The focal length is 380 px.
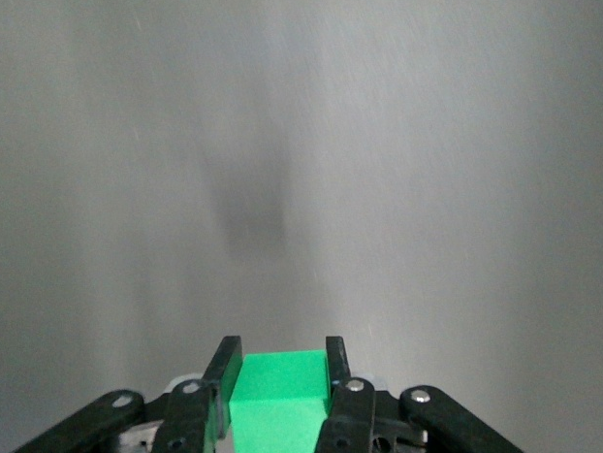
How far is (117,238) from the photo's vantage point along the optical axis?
0.793ft

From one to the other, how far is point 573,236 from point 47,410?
378 millimetres

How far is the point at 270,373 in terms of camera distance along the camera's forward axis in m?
0.140

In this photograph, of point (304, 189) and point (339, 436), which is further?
point (304, 189)

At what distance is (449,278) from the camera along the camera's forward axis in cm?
24.8

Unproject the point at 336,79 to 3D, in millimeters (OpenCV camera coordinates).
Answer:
(21, -89, 227)

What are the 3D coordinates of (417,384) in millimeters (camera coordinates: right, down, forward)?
(82, 111, 261)

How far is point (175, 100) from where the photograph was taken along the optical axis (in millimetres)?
228

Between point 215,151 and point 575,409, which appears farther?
point 575,409

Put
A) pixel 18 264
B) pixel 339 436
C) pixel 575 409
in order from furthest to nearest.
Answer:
1. pixel 575 409
2. pixel 18 264
3. pixel 339 436

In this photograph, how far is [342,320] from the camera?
0.828 ft

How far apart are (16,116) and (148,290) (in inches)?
5.16

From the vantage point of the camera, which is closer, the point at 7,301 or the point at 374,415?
the point at 374,415

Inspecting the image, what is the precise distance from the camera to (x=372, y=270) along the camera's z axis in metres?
0.247

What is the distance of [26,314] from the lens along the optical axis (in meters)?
0.249

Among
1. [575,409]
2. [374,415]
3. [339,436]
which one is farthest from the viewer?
[575,409]

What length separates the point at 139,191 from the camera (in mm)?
237

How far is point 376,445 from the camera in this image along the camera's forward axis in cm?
10.6

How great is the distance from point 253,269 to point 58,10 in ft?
0.621

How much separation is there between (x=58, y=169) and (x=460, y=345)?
28.8 cm

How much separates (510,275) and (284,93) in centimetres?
19.0

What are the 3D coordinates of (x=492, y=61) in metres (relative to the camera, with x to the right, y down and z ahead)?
(0.116, -0.100, 0.226)

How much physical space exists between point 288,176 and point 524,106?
0.153 metres
